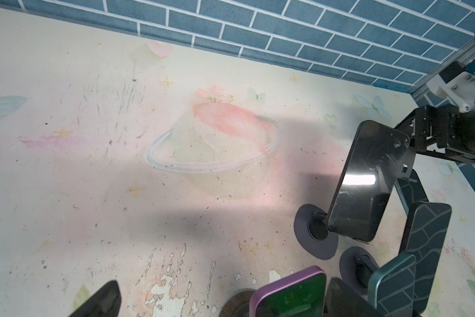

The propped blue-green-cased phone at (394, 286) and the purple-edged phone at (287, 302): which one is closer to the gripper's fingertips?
the purple-edged phone
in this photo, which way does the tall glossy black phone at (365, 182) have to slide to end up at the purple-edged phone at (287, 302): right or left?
left
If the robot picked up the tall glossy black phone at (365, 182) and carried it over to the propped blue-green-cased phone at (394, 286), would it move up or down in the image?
down
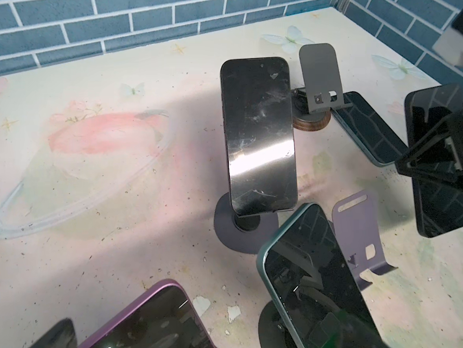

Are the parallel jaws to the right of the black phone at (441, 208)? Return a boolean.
false
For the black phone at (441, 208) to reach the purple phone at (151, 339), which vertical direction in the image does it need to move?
down
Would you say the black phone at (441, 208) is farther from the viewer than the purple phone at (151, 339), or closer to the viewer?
farther
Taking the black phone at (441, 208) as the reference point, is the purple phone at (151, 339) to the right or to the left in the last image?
left
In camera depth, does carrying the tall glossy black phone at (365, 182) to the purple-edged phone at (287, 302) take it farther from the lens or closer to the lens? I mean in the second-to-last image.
closer
